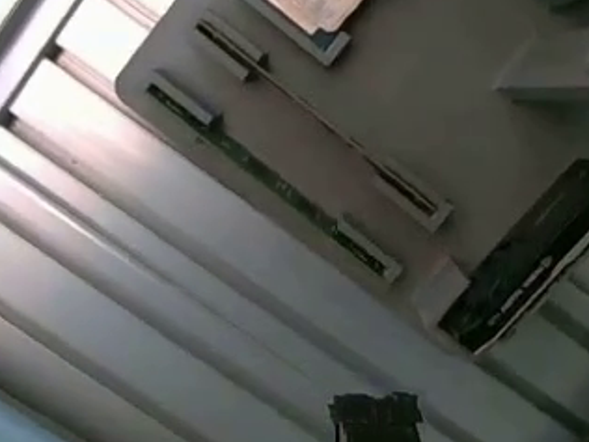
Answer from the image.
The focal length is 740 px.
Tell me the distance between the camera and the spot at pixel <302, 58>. About 34.1 cm
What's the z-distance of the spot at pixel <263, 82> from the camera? About 34.4 cm
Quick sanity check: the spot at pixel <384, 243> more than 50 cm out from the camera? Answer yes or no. No
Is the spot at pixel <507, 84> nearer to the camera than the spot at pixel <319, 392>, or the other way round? The spot at pixel <507, 84>
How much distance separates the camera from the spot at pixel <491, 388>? About 37.5 cm
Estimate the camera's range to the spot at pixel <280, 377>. About 37.7 cm
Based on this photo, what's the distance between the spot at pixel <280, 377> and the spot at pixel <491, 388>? About 10.8 cm
